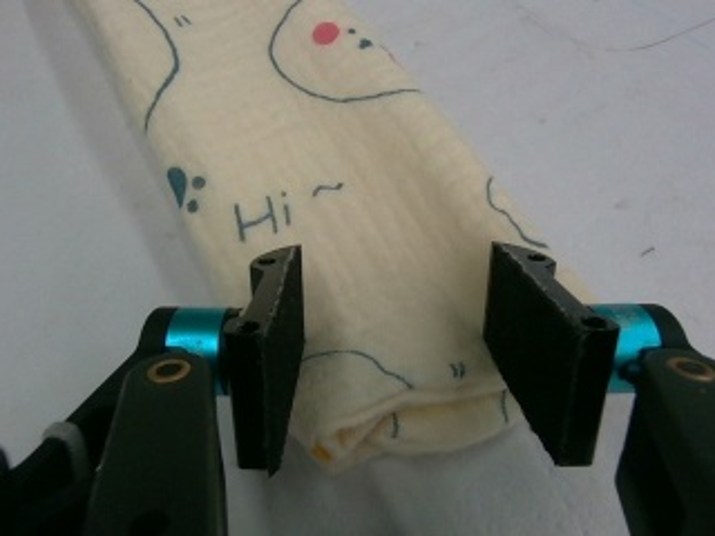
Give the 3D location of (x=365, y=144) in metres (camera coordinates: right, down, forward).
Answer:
(0.002, -0.032, 0.126)

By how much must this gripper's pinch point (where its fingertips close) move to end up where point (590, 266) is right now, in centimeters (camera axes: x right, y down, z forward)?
(5.2, -0.7, 1.0)

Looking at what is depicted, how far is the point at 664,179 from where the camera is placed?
0.137 meters

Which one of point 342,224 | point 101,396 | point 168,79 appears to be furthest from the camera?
point 168,79

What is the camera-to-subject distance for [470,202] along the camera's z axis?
0.355ft

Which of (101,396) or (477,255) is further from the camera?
(477,255)

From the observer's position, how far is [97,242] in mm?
125

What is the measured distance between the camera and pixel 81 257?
0.123 m

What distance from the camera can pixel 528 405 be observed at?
0.259 ft

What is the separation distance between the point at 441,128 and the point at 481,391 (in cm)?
6.6

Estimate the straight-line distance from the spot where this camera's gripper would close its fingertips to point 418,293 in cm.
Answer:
1.3

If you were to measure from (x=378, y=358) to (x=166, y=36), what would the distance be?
124 mm

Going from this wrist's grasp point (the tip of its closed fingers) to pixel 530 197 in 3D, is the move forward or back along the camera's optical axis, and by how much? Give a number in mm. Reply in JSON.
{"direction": "forward", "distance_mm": 21}

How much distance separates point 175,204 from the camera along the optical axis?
12.7cm

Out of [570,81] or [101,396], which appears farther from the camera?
[570,81]

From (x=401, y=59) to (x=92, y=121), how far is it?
99mm

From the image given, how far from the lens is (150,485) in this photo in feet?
0.156

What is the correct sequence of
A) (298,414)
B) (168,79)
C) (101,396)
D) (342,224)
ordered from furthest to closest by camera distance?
(168,79) → (342,224) → (298,414) → (101,396)

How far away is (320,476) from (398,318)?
35 mm

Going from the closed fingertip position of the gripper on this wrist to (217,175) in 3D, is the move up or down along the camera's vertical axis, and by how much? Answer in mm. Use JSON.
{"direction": "up", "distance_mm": 29}

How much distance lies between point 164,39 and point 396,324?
0.119m

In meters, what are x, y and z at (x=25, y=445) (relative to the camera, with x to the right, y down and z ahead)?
(-0.070, 0.038, 0.100)

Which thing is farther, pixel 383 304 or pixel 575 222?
pixel 575 222

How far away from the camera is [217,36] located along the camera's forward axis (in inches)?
5.98

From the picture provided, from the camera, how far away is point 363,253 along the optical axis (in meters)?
0.106

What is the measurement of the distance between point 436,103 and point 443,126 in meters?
0.030

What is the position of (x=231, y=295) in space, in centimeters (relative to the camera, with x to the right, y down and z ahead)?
(-2.6, 0.6, 10.0)
